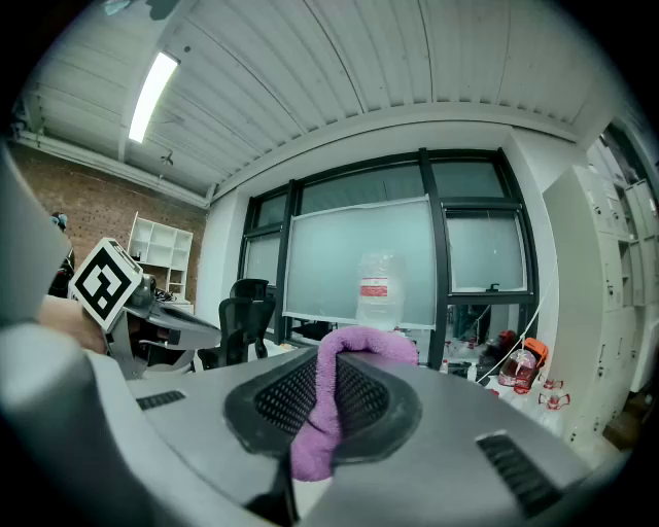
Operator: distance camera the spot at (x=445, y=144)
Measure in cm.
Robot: ~113.2 cm
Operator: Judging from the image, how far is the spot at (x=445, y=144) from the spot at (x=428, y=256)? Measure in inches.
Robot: ~48.6 in
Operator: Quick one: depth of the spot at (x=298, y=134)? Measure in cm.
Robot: ~151.9 cm
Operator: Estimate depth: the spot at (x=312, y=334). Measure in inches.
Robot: ~81.1 in
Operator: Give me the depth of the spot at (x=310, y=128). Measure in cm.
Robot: ~143.5 cm
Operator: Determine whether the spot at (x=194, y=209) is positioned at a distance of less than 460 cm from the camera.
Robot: yes
